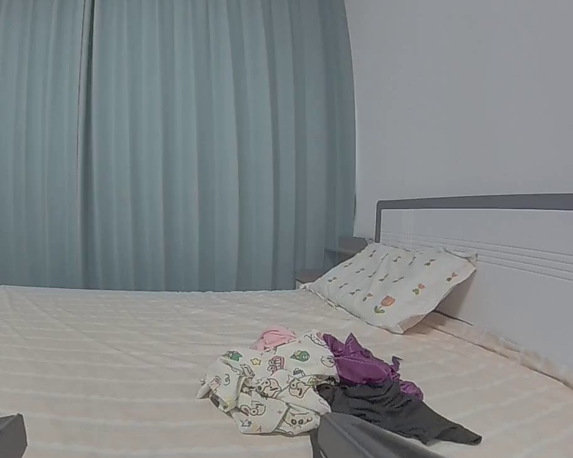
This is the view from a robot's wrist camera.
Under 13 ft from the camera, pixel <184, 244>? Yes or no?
yes

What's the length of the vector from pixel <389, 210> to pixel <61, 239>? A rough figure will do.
~6 ft

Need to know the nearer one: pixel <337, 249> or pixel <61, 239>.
Pixel <61, 239> is the nearer one.

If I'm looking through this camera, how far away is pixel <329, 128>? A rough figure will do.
Estimated at 7 ft.

